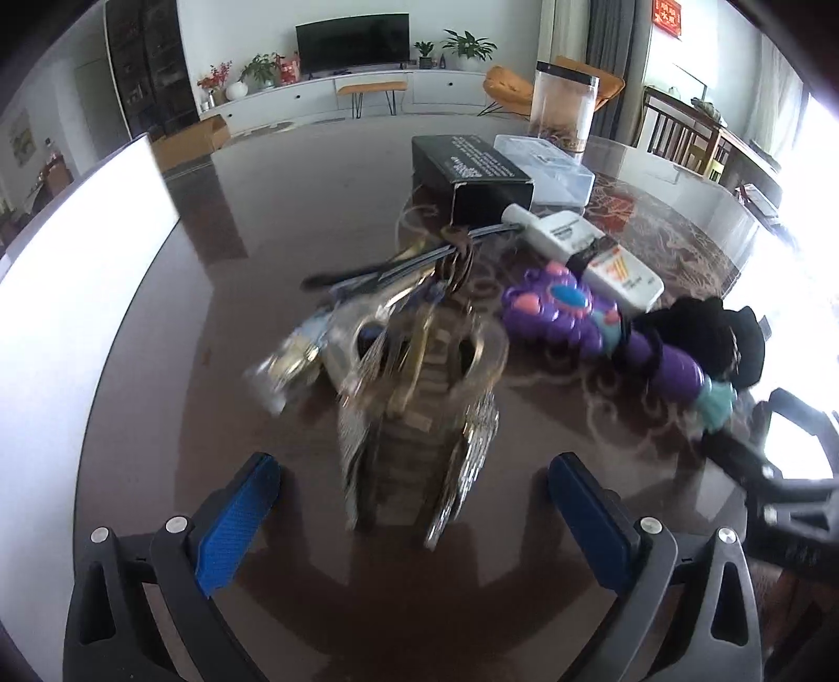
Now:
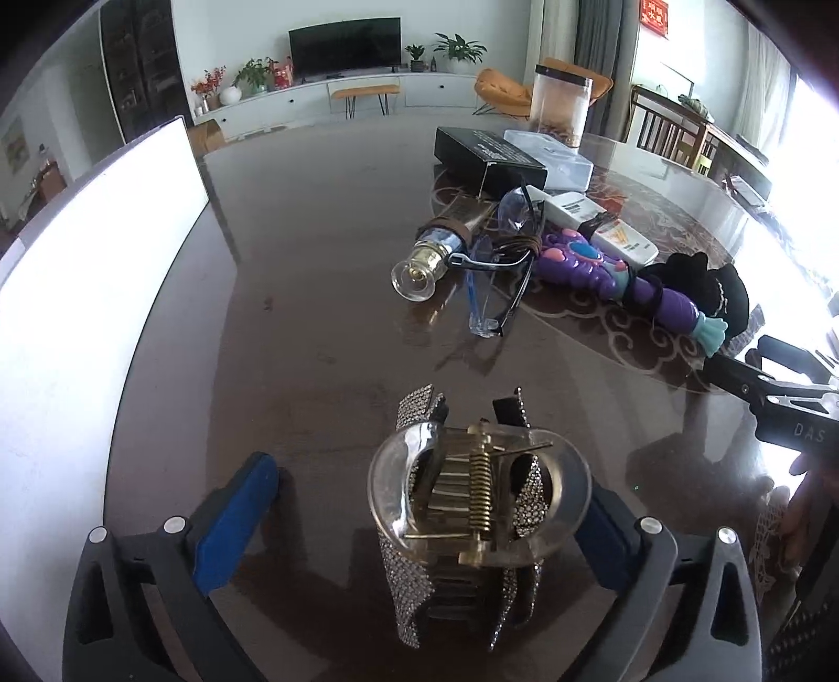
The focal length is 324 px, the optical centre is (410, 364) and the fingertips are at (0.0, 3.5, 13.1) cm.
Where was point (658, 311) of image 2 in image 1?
[654, 377]
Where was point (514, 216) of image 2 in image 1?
[490, 244]
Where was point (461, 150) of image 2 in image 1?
[431, 165]
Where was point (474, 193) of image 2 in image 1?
[447, 216]
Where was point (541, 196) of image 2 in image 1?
[525, 219]
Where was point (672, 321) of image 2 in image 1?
[670, 391]
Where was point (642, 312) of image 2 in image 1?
[634, 372]
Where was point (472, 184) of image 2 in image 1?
[447, 203]
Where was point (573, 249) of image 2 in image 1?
[555, 294]
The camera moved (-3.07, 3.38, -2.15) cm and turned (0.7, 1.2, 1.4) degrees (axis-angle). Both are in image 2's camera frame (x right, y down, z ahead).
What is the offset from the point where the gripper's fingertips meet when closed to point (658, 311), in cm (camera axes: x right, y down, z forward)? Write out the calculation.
Same point in image 1: (654, 377)
Lens distortion: too large to triangulate
Depth ≈ 14.0 cm
Right of the camera ≈ 13.9 cm
Down from the camera ≈ -2.9 cm
From the fingertips = (right, down, depth) − fingertips = (13.9, -2.9, 14.0) − (0.0, 3.5, 13.1) = (13.9, -6.4, 0.9) cm
Would closing now pinch that exact spot? no
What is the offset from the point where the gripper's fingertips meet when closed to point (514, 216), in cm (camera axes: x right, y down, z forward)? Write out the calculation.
Same point in image 1: (490, 244)
Lens distortion: too large to triangulate
Depth ≈ 18.7 cm
Right of the camera ≈ 6.8 cm
Down from the camera ≈ -9.6 cm
From the fingertips = (right, down, depth) − fingertips = (6.8, -9.6, 18.7) − (0.0, 3.5, 13.1) = (6.8, -13.1, 5.6) cm
Would closing now pinch that exact spot? no
